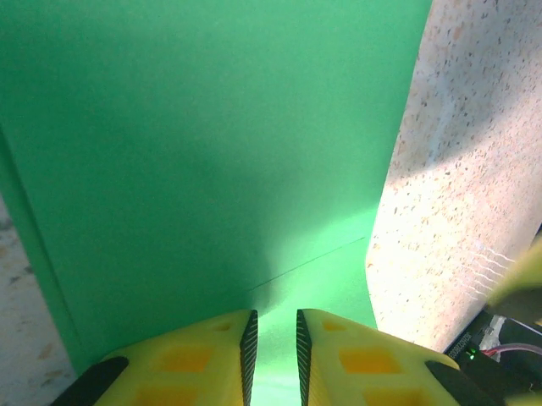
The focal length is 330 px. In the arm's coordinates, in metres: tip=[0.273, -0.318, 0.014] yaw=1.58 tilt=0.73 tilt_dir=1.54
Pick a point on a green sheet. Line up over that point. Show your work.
Green sheet: at (198, 145)
Going straight down, the gripper lands at: (264, 313)
Gap right in the image ≈ -0.015 m
Gap up in the image ≈ 0.054 m
Image right, in the arm's axes = (cos(yaw), sin(yaw)) = (cos(1.58), sin(1.58)) = (-0.009, 1.000)
Image up, in the arm's axes = (-sin(yaw), cos(yaw)) = (-1.000, -0.009)
Move = gap right · image right + gap up · image up = -0.015 · (-0.009, 1.000) + 0.054 · (-1.000, -0.009) = (-0.054, -0.015) m
New position = tip + move = (0.273, -0.318) + (-0.054, -0.015) = (0.219, -0.333) m
Distance to move = √((-0.054)² + (-0.015)²) = 0.056 m
Lined up before moving (within 0.02 m)? 0.056 ≥ 0.02, so no
